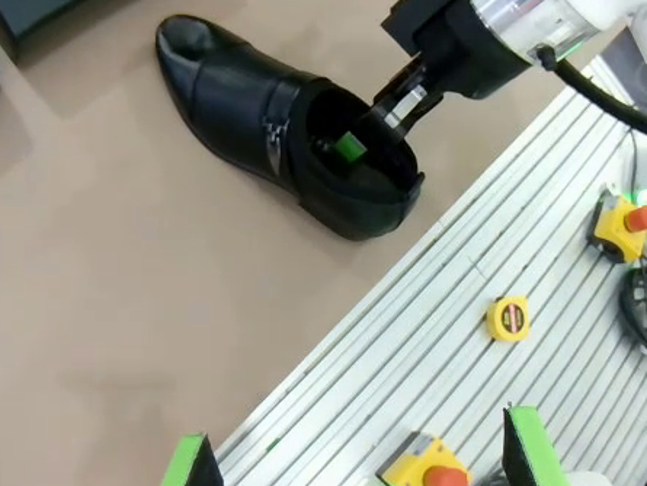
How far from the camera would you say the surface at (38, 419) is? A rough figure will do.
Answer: 36 centimeters
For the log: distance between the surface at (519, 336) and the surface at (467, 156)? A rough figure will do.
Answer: 26 centimeters
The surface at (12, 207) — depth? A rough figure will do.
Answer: 39 centimeters
